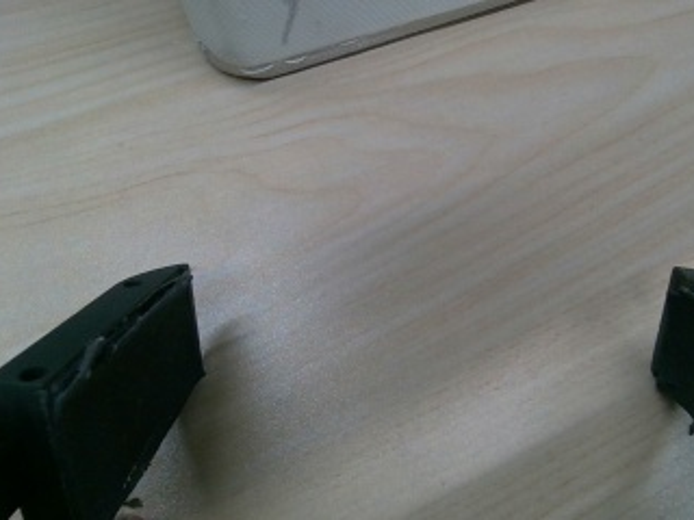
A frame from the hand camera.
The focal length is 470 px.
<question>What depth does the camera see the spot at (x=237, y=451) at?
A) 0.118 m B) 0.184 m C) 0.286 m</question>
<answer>A</answer>
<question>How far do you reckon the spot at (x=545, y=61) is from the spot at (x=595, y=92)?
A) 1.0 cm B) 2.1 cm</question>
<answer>B</answer>
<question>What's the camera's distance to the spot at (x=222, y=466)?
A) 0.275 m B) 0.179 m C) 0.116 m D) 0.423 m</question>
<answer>C</answer>
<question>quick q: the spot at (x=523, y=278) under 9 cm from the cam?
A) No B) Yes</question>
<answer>A</answer>
